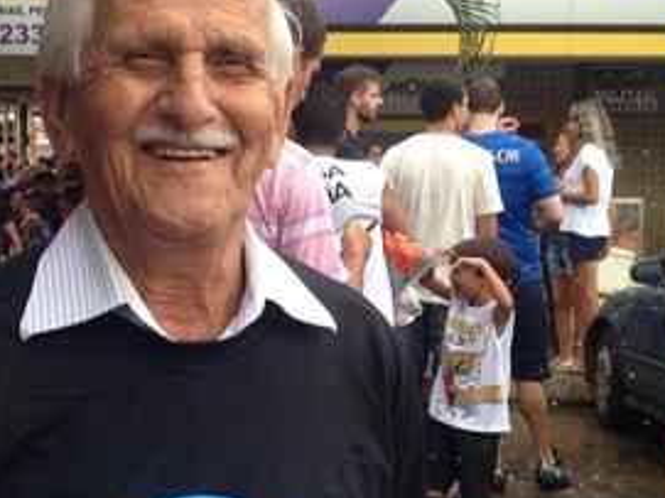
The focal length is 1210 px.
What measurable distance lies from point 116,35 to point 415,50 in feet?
46.8

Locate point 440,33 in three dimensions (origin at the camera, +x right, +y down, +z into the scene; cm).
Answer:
(133, -269, 1546)

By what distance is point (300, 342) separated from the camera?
150 centimetres

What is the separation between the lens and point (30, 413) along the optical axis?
4.24 feet

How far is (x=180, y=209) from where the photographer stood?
55.4 inches

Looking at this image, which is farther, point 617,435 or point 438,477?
point 617,435

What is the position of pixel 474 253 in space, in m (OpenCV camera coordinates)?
(0.55, 0.02, 4.90)

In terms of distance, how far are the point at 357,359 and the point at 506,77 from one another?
16.7m

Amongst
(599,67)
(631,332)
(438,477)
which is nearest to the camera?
(438,477)

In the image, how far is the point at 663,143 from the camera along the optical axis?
18.7 m

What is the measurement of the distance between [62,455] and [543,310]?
15.8 ft

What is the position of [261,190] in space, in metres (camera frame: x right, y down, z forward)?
(-0.18, -0.15, 3.13)

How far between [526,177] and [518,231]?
0.29 m

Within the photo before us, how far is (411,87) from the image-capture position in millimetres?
17378

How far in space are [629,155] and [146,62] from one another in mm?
17943

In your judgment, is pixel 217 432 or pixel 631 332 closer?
pixel 217 432

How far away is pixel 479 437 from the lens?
4.84 m

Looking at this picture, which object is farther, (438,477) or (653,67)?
(653,67)

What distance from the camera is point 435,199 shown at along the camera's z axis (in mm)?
5426

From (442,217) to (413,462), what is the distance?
3.80 metres

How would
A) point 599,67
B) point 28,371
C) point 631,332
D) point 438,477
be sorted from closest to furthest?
1. point 28,371
2. point 438,477
3. point 631,332
4. point 599,67

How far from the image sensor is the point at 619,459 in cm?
707

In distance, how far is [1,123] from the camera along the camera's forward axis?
2030cm
